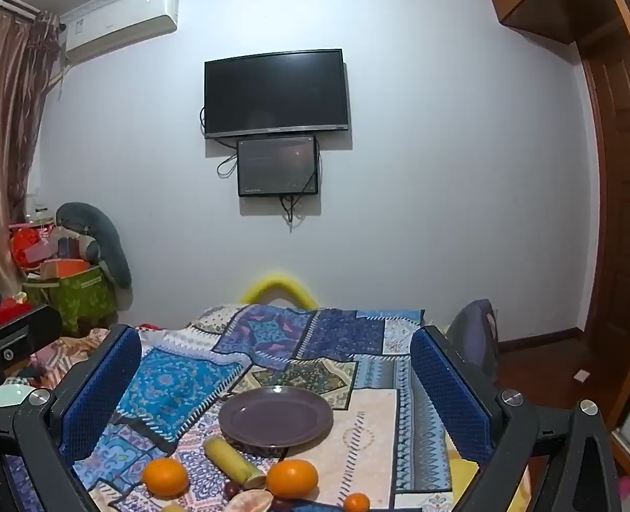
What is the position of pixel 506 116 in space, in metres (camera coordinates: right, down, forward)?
(1.114, -0.753, 1.452)

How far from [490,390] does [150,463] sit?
1.442ft

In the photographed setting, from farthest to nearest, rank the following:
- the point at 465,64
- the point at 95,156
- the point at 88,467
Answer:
the point at 95,156 > the point at 465,64 > the point at 88,467

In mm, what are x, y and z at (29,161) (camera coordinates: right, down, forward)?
(-1883, -620, 1433)

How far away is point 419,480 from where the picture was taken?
353 mm

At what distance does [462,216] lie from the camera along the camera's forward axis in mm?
1563

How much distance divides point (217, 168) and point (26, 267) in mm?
1225

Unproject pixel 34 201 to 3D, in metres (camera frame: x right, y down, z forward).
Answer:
(-1.818, -0.341, 1.480)

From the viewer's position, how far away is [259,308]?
3.065 feet

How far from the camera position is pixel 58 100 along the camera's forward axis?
1.48 m

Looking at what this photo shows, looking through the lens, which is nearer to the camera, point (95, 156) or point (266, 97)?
point (266, 97)

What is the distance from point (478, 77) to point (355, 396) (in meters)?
1.73

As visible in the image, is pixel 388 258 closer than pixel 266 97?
No

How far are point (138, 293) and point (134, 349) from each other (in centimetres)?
187.3

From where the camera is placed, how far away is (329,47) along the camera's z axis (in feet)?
4.67

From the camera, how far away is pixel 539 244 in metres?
1.58

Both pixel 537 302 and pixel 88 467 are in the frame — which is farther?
pixel 537 302

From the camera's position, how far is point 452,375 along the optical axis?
91 mm

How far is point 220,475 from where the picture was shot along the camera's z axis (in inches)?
14.32

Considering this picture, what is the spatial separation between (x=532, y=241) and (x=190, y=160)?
2.00 m

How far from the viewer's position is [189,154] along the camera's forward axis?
1.55 m

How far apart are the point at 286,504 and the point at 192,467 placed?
6.03 inches

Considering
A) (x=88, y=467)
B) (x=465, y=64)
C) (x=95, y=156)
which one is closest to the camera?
(x=88, y=467)
